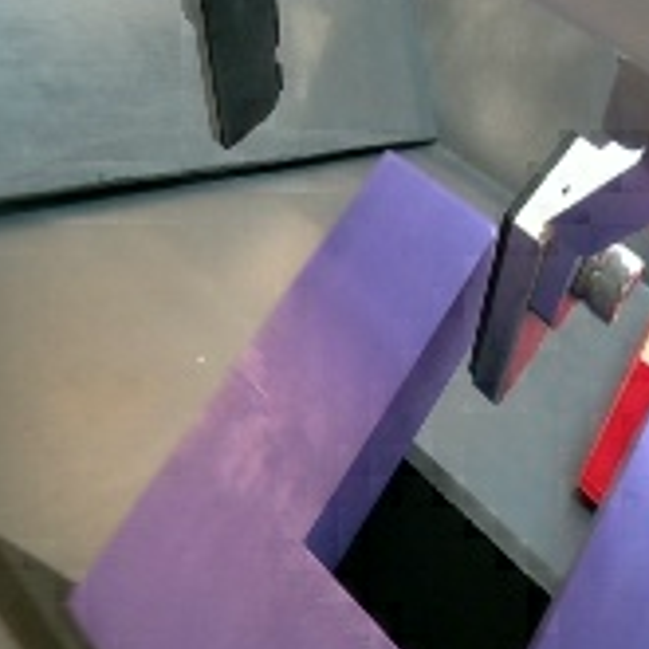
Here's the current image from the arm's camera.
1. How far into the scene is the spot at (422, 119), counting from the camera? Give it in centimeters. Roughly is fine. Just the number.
55
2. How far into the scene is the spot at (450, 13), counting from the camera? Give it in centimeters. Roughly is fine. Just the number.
56
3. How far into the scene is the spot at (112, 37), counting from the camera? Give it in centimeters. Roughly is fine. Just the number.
31
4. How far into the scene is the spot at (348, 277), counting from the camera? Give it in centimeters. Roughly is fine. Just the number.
13
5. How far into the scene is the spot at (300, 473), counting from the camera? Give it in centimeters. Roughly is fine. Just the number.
12
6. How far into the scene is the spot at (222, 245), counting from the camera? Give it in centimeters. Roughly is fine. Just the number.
30
